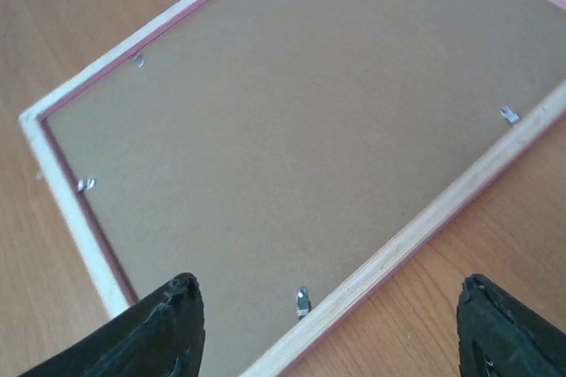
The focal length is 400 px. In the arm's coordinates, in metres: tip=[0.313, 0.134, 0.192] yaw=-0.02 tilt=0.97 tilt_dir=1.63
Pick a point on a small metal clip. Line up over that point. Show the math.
Small metal clip: at (302, 293)
Where the gripper would land: (368, 333)
Offset right in the image ≈ -0.044 m
Offset up in the image ≈ 0.026 m
Image right, in the arm's axes = (cos(yaw), sin(yaw)) = (cos(-0.02), sin(-0.02)) = (1.000, -0.020)
Image up, in the arm's axes = (-sin(yaw), cos(yaw)) = (0.020, 1.000)
Move = offset right × image right + offset up × image up = -0.044 × (1.000, -0.020) + 0.026 × (0.020, 1.000) = (-0.043, 0.027) m
Goal = tip + move = (0.313, 0.134) + (-0.043, 0.027) = (0.270, 0.161) m
Distance to move = √((-0.043)² + 0.027²) = 0.051 m
Lined up to begin with (within 0.02 m)? 0.051 ≥ 0.02, so no
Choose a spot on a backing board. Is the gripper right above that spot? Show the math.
Backing board: at (289, 126)
Where the gripper would land: (368, 333)
Offset right in the image ≈ -0.056 m
Offset up in the image ≈ 0.158 m
Image right, in the arm's axes = (cos(yaw), sin(yaw)) = (cos(-0.02), sin(-0.02)) = (1.000, -0.020)
Image up, in the arm's axes = (-sin(yaw), cos(yaw)) = (0.020, 1.000)
Move = offset right × image right + offset up × image up = -0.056 × (1.000, -0.020) + 0.158 × (0.020, 1.000) = (-0.053, 0.159) m
Goal = tip + move = (0.313, 0.134) + (-0.053, 0.159) = (0.260, 0.293) m
Distance to move = √((-0.053)² + 0.159²) = 0.168 m
Lined up (within 0.02 m)? 0.168 ≥ 0.02, so no
